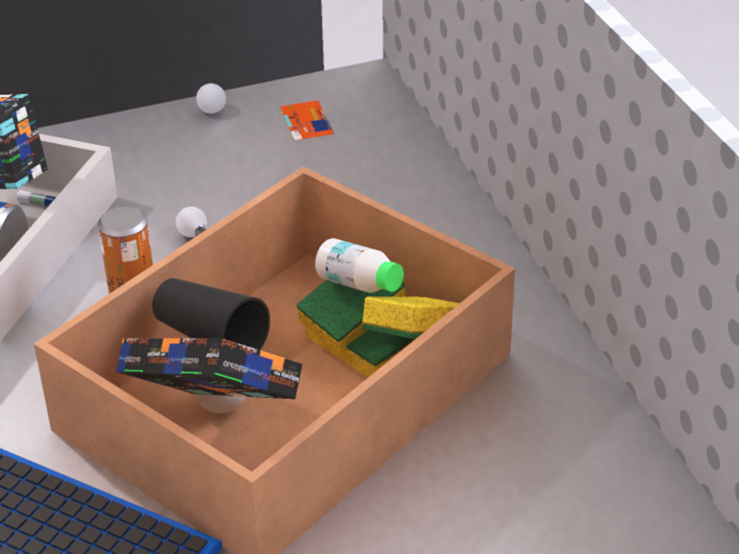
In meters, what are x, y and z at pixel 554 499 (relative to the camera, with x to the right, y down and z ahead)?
(0.183, 0.220, 1.529)

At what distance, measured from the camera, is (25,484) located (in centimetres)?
153.3

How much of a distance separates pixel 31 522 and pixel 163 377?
0.615 feet

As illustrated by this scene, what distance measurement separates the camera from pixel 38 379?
167.8cm

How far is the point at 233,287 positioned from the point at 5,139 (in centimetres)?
31.2

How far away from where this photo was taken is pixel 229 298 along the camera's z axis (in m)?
1.559

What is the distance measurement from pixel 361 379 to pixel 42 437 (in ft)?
1.120

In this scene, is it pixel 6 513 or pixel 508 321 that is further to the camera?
pixel 508 321

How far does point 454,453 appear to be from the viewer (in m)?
1.581

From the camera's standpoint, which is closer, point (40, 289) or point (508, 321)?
point (508, 321)

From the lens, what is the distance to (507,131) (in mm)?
1819

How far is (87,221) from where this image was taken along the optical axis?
73.82 inches

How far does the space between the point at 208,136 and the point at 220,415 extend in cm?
53.8

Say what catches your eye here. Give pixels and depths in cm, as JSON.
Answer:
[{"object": "cup", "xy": [212, 313], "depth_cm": 155.4}, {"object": "bottle", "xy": [357, 267], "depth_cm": 162.6}]

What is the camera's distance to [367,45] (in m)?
3.845

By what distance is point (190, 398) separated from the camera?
1.647m

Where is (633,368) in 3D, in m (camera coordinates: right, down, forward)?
(0.278, 0.097, 1.633)

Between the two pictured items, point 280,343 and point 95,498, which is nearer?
point 95,498
